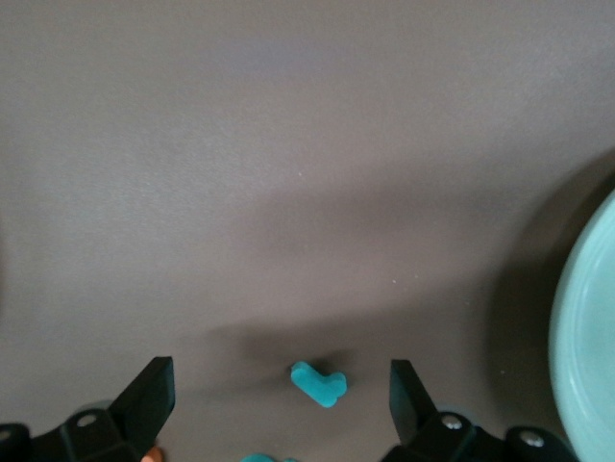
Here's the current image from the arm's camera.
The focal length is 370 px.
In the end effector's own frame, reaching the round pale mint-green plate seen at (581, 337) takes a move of 133 mm right, 13 mm up and 1 mm forward.
